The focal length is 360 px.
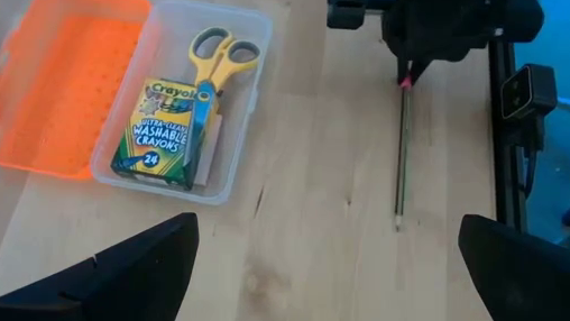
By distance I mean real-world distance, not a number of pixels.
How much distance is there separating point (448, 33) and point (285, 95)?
0.587 feet

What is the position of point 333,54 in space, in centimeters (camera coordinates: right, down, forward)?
(5.6, -12.2, 42.1)

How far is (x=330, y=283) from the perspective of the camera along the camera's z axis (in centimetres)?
33.1

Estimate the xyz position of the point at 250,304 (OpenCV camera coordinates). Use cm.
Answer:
(-3.1, 13.1, 32.5)

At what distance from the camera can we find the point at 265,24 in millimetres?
403

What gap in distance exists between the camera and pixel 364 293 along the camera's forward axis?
327 millimetres

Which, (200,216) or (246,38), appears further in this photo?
(246,38)

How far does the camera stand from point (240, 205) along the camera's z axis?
35.8 centimetres

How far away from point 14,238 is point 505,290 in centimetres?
41.6

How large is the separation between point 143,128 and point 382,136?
0.239 metres

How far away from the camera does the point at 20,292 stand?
64 mm

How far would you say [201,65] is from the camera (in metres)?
0.376

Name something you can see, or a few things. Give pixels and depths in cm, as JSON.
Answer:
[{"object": "green-yellow crayon box", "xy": [163, 129], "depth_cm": 34.4}]

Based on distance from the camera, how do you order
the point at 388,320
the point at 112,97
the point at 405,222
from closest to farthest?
the point at 388,320, the point at 405,222, the point at 112,97

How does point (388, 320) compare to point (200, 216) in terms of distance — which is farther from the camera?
point (200, 216)

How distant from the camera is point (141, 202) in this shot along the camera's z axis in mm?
362

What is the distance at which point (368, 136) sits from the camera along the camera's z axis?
1.258 feet

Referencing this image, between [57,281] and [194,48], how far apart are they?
360mm
